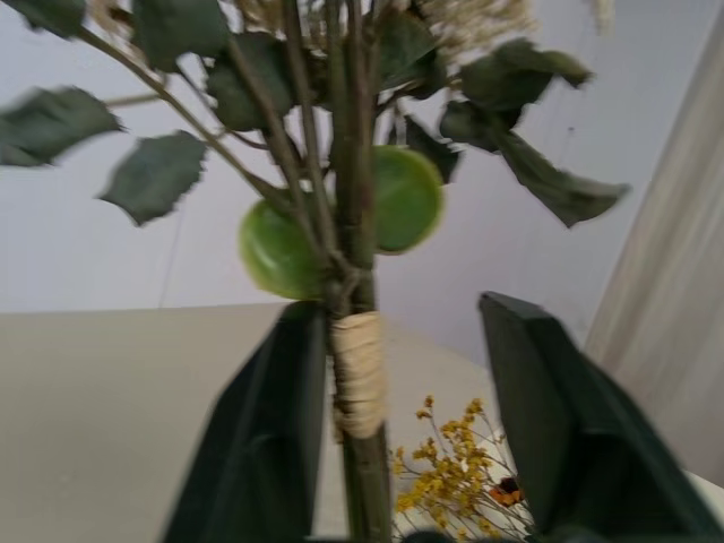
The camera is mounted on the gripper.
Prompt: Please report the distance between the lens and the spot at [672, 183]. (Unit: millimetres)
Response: 1046 millimetres

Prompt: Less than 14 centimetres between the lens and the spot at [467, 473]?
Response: no

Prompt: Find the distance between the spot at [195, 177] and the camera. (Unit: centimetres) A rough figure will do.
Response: 10 centimetres

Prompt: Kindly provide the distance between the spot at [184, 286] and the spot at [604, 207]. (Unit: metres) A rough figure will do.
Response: 0.60 metres

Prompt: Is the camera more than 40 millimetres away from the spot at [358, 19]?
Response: yes

